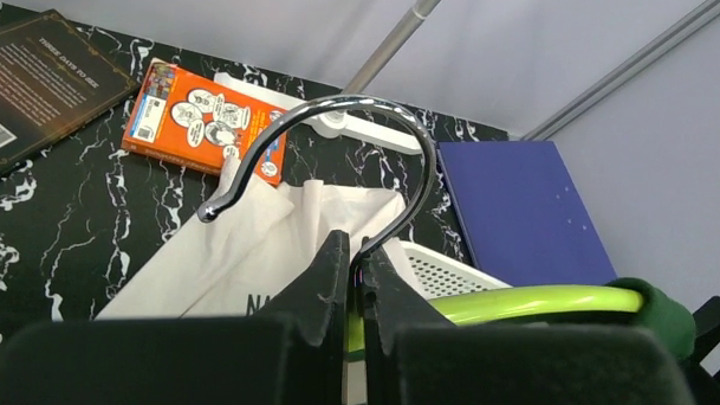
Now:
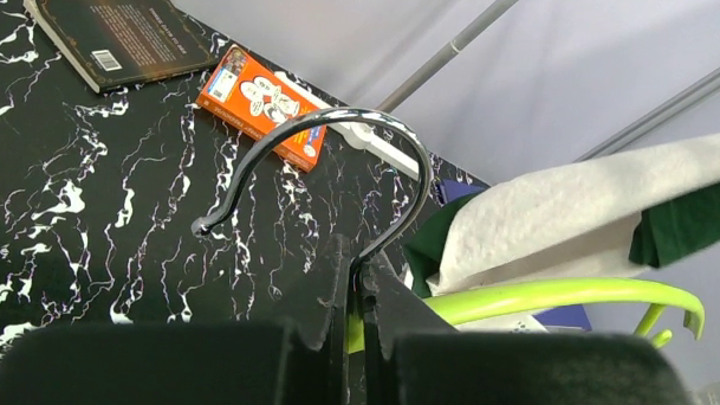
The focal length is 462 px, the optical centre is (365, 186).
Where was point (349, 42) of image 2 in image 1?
[295, 16]
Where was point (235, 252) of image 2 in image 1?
hidden
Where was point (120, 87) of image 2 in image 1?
[19, 163]
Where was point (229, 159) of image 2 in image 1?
[175, 209]
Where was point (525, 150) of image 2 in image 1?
[532, 87]
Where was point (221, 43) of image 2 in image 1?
[144, 52]
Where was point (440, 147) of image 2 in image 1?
[432, 102]
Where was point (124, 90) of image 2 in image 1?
[27, 164]
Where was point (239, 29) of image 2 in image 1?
[162, 26]
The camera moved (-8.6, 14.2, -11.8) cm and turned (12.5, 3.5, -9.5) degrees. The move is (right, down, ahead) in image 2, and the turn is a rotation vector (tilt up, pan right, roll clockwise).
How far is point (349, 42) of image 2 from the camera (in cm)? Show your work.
Match in image 1: (295, 16)
Lens distortion: small
Without the rotation = (295, 16) rotated by (-12.5, -3.5, 9.5) degrees = (290, 111)
Disparity in y = 111 − 42 = 69 px
Pixels from centre = 111 − 186 = -75 px
Depth = (focal length × move down − pixels from centre × move ahead) ÷ disparity = (462 × 14.2 − (-75) × (-11.8)) ÷ 69 = (6560.4 − 885) ÷ 69 = 5675.4 ÷ 69 = 82.3 cm
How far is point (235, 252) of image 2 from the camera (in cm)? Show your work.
Match in image 1: hidden, so can't triangulate
Estimated depth ≈ 56.5 cm
